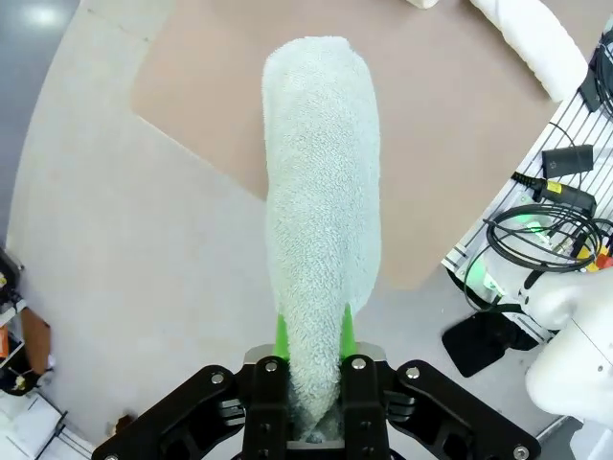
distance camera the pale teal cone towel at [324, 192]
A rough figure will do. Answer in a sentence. In camera coordinates, the pale teal cone towel at [324, 192] has a depth of 15 centimeters.
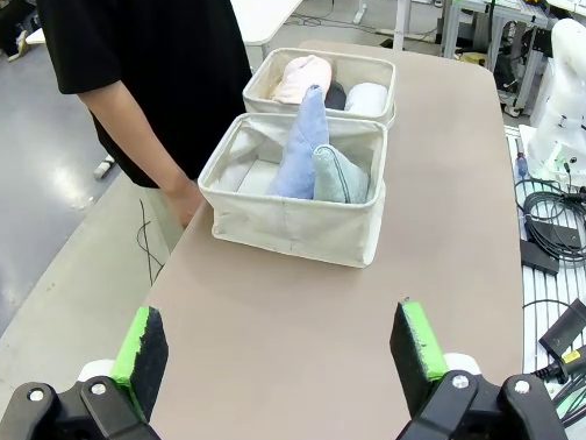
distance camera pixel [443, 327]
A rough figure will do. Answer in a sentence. In camera coordinates, pixel [443, 327] has a depth of 60 centimeters.
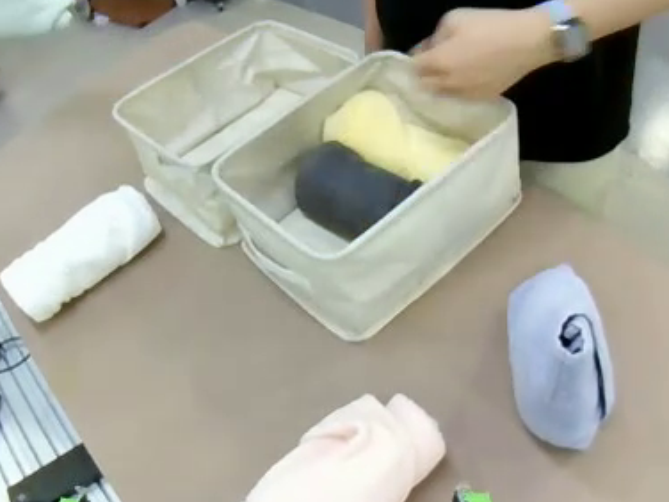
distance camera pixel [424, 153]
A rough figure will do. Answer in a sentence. In camera coordinates, pixel [424, 153] has a depth of 72 centimeters.
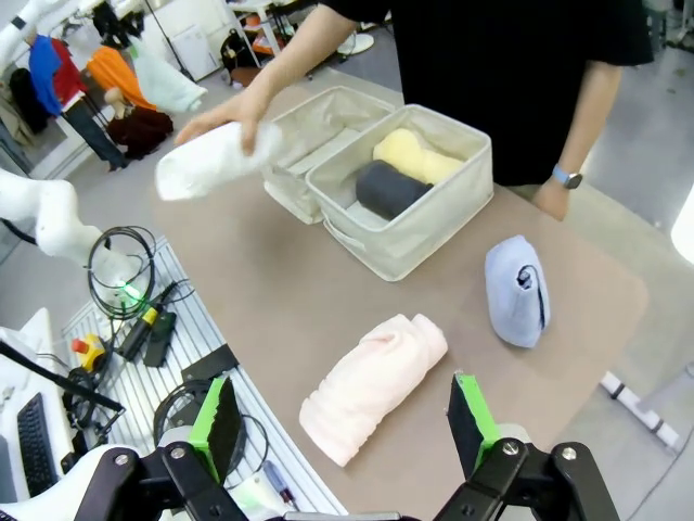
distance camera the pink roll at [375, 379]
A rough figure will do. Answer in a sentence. In camera coordinates, the pink roll at [375, 379] has a depth of 50 centimeters.
